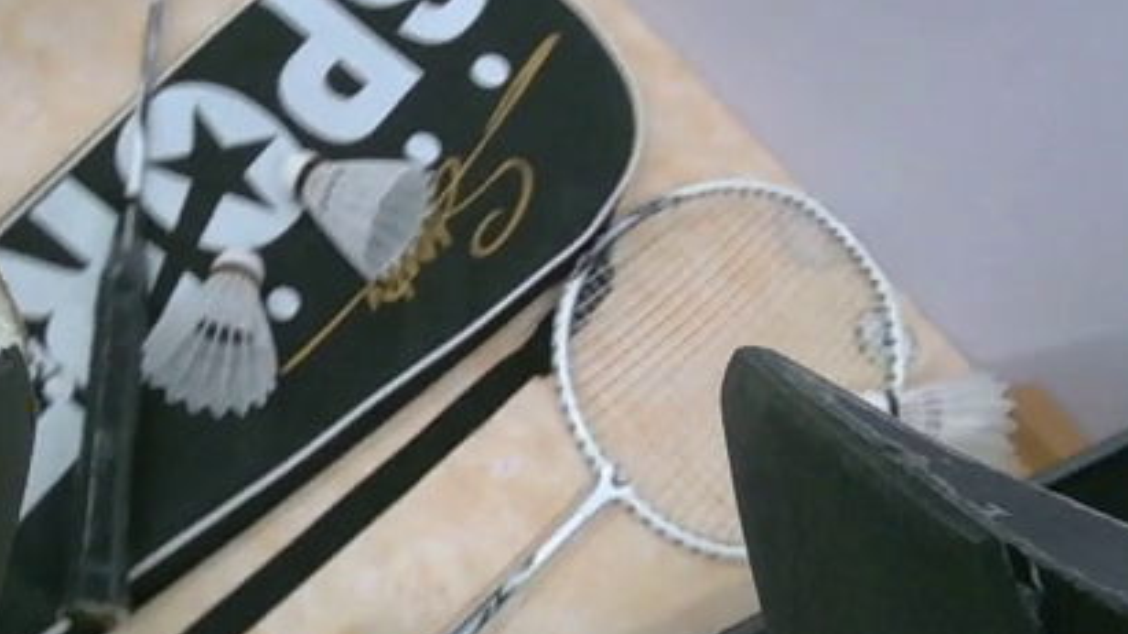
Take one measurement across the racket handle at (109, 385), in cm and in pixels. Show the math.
True span ≈ 19.2 cm
Opposite edges: (96, 627), (119, 224)
Apparent span = √((119 − 96)² + (627 − 224)²) = 404 px
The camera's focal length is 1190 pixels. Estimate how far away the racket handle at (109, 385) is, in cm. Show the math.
Depth = focal length × true span / apparent span = 1190 × 19.2 / 404 = 56.6 cm
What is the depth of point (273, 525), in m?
0.561
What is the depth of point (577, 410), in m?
0.622
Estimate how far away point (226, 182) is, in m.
0.636
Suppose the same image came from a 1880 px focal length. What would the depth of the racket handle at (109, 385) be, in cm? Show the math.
Depth = focal length × true span / apparent span = 1880 × 19.2 / 404 = 89.3 cm
